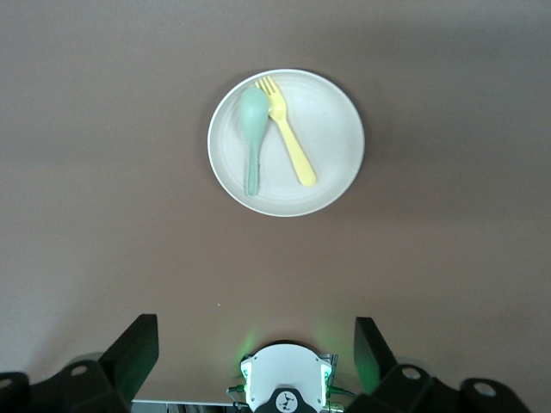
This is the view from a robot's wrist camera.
**What is the depth value of the surface at [445, 361]? Give it in m. A rough figure will do.**
0.69 m.

**How far does the camera sit from the surface at [180, 170]? Give it in m. A rough figure will do.**
0.47 m.

**In the actual world, the surface at [144, 93] is how far from the surface at [445, 361]? Give it in m. A rough figure will do.**
0.74 m.

